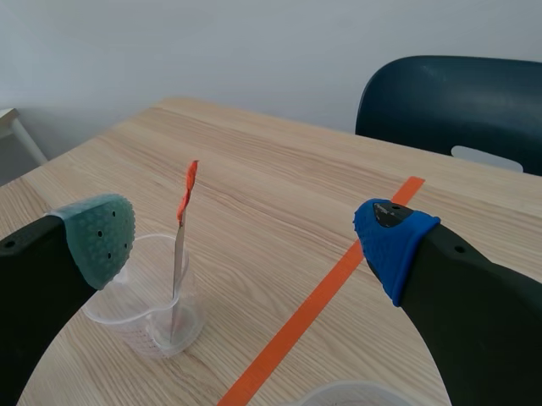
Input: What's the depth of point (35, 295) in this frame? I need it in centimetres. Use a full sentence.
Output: The camera sees point (35, 295) at a depth of 8.3 cm.
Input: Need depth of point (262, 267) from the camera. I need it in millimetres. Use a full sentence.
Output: The distance from the camera to point (262, 267) is 375 mm.
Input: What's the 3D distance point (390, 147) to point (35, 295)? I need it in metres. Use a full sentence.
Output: The direct distance between point (390, 147) and point (35, 295) works out to 0.491 m.
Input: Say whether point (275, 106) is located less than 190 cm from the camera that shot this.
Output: yes
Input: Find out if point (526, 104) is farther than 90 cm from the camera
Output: no
